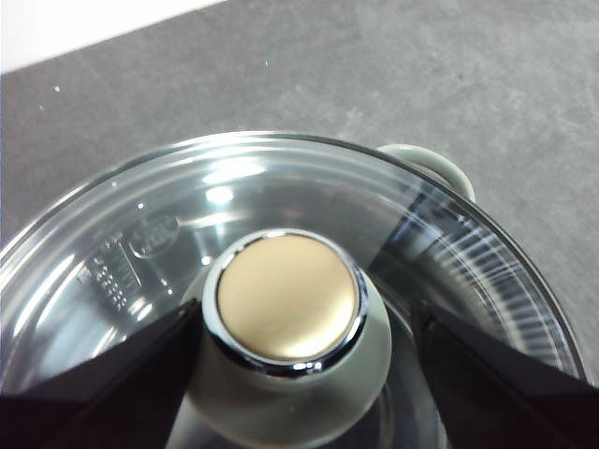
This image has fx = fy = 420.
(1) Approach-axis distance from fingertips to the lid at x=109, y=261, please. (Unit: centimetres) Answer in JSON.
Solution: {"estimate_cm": 6.5}
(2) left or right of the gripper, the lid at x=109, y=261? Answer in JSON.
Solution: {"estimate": "left"}
